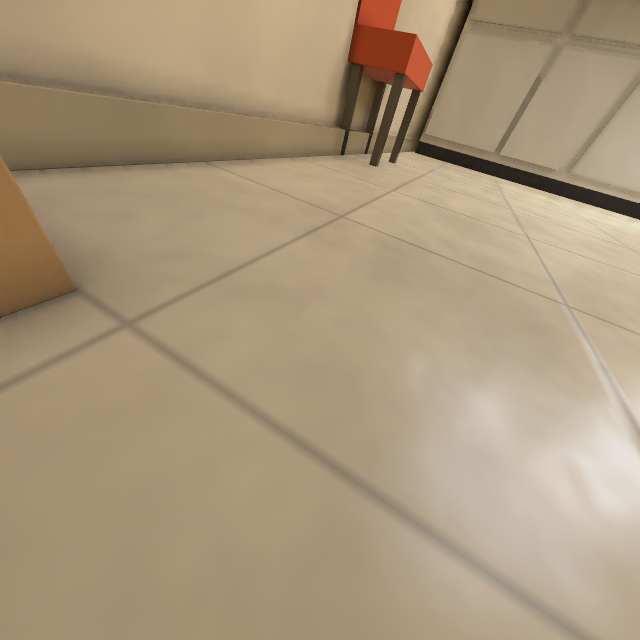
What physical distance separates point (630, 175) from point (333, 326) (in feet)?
8.220

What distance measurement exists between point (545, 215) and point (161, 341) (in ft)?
4.051

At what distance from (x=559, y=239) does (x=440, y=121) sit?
1746 millimetres

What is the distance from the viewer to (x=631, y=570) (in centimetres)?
11.0

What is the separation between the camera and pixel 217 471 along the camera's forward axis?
0.346 feet

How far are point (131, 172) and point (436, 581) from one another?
0.523 m

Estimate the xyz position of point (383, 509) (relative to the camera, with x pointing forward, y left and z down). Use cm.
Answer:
(10.8, -2.9, 8.6)

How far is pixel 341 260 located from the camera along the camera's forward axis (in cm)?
27.9

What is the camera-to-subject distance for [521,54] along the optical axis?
1.447 meters

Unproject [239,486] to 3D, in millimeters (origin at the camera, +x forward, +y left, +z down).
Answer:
(103, 35, 72)

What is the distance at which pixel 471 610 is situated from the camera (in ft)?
0.294

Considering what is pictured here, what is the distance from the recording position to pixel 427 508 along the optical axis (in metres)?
0.111

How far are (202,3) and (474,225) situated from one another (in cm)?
63.9

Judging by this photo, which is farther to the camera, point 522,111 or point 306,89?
point 522,111

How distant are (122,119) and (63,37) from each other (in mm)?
82

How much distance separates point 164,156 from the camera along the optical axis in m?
0.405

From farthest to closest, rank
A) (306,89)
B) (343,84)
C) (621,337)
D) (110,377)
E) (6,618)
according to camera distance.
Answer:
1. (343,84)
2. (306,89)
3. (621,337)
4. (110,377)
5. (6,618)

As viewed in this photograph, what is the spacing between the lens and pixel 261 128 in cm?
55.3

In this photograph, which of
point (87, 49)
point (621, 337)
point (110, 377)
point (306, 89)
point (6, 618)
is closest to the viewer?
point (6, 618)

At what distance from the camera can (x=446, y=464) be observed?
0.420ft

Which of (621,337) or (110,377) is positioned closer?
(110,377)

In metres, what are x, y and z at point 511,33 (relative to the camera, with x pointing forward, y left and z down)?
(1.435, -1.160, -1.736)

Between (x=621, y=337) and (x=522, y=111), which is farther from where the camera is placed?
(x=522, y=111)
